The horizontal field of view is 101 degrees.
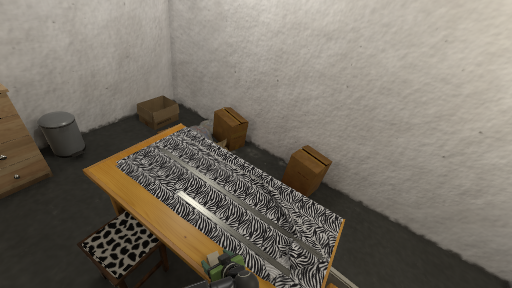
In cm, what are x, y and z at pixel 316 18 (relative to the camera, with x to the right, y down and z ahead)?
(48.7, -101.0, 169.6)

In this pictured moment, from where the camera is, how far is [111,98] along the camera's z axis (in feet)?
7.743

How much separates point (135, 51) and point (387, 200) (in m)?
3.084

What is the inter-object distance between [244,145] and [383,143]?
4.911 ft

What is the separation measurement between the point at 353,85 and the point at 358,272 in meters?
1.512

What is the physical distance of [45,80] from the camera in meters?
1.813

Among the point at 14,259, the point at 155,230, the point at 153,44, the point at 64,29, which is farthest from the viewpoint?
the point at 153,44

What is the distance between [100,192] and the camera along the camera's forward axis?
1.786 m

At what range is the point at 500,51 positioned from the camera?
126.6 cm

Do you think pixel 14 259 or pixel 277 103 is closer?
pixel 14 259

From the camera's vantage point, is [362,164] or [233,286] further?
[362,164]

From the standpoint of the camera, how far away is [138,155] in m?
1.177

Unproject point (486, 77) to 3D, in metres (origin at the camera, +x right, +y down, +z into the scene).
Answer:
(1.470, -0.424, 1.344)

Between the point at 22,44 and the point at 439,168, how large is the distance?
134.07 inches

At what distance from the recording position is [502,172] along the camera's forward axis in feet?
4.959

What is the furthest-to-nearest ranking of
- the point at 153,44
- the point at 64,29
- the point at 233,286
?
the point at 153,44 > the point at 64,29 > the point at 233,286

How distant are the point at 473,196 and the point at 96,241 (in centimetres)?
261.8

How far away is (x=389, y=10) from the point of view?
1.445m

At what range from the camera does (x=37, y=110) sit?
6.104 ft

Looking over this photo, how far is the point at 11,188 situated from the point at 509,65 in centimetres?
348.9

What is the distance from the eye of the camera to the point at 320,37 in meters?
1.742

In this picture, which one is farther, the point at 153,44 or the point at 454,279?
the point at 153,44

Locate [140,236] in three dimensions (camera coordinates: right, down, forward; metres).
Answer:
(-0.631, 0.506, 1.152)
